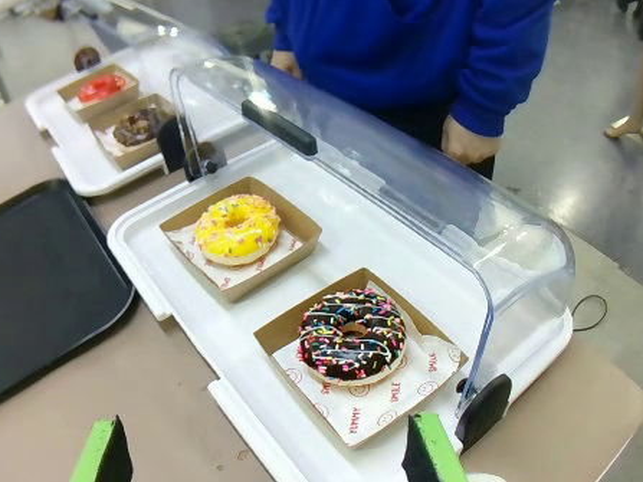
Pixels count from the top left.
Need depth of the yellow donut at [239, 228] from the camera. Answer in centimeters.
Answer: 55.5 centimeters
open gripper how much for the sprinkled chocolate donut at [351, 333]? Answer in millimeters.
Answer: 89 millimeters
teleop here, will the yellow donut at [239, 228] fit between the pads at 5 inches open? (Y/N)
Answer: Y
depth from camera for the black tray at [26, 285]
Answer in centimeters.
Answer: 58.2 centimeters
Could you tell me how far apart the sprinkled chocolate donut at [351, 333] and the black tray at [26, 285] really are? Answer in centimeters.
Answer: 40.8 centimeters
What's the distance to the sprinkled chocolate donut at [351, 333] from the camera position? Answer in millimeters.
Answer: 441 millimeters
